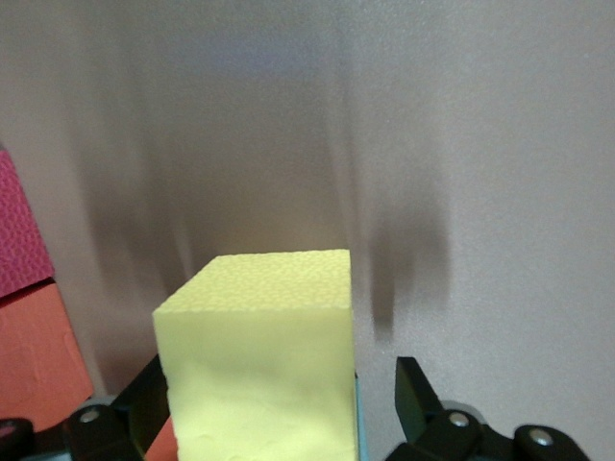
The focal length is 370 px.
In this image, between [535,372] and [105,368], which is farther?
[105,368]

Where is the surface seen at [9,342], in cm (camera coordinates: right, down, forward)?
(-12.3, 4.4, 15.0)

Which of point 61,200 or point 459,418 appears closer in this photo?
point 459,418

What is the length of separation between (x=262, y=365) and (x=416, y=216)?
0.085 metres

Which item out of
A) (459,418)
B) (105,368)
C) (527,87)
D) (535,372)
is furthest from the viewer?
(105,368)

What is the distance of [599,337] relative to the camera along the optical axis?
15.8 centimetres

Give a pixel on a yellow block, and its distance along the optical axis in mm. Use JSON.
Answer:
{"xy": [259, 365], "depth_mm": 111}

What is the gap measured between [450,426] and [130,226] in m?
0.147

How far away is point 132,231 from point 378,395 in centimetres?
13.6

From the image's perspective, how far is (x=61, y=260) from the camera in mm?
174

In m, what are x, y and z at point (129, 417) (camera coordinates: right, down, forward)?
(-0.056, 0.057, 0.114)

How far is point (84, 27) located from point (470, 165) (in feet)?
0.536

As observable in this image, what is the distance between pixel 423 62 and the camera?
13.9 centimetres

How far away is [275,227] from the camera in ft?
0.525

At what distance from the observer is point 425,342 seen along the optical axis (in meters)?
0.166

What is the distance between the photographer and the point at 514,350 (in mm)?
163

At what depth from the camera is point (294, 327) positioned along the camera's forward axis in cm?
10.7

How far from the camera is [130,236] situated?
6.60 inches
